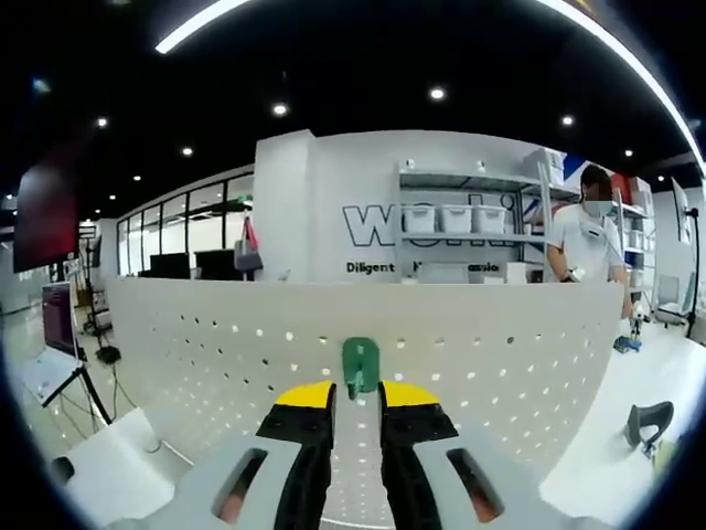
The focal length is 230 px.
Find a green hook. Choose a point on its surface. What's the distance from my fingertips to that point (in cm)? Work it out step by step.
Where the fingertips would meet: at (376, 368), depth ≈ 12.8 cm
Green hook: at (360, 364), depth ≈ 15.0 cm
Ahead = object depth − fingertip depth = 15.0 − 12.8 = 2.2 cm
Right of the fingertips ≈ -0.9 cm
Down from the fingertips ≈ 0.7 cm
Distance = √(ahead² + right² + down²) = √(2.2² + (-0.9)² + 0.7²) = 2.5 cm
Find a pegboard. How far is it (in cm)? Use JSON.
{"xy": [496, 364], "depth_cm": 13.4}
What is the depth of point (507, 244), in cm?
226.9
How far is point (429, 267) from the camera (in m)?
2.154
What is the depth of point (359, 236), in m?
2.582
